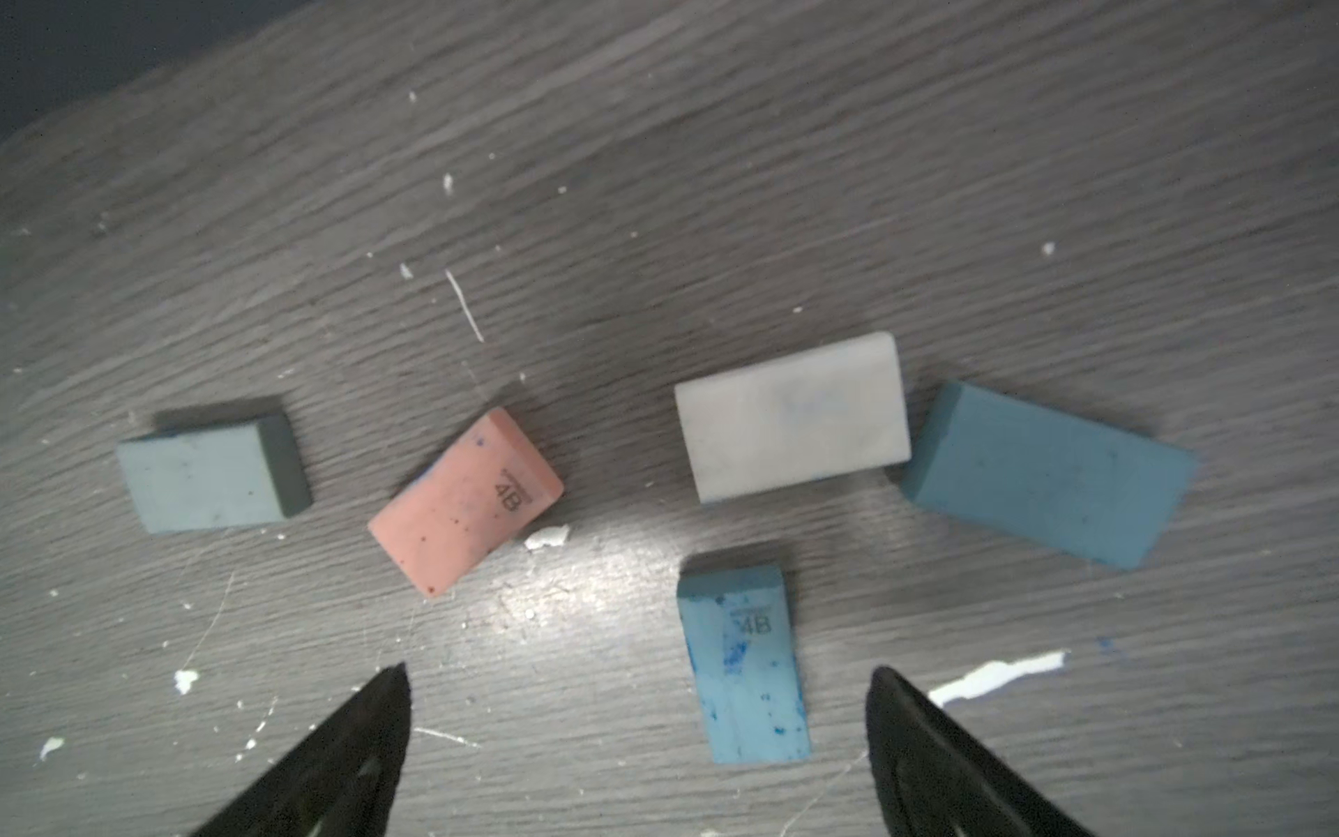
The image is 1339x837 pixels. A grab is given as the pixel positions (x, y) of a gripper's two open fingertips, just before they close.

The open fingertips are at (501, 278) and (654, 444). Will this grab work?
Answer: No

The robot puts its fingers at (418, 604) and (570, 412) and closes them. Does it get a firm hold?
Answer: Yes

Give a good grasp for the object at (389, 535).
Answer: [[410, 423], [533, 575]]

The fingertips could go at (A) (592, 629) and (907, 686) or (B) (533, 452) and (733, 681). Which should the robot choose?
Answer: A

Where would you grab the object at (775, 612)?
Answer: [[653, 665], [842, 647]]

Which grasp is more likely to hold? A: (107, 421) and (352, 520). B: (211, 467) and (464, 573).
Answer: A

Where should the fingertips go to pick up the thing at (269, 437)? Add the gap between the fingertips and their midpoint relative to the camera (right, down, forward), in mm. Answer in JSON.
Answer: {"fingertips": [[197, 382], [255, 557]], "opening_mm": 48, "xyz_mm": [-116, 13, 129]}

